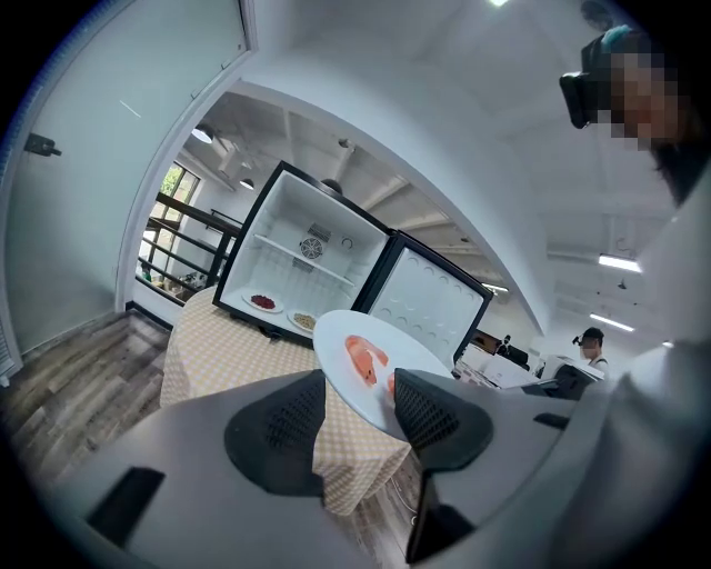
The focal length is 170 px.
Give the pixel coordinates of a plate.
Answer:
[362, 360]
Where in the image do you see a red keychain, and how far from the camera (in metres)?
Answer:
Can't see any red keychain
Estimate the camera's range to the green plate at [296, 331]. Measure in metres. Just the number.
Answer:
No green plate in view
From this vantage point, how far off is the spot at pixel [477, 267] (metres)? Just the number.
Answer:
4.20
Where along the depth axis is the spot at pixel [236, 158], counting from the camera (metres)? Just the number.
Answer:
3.26
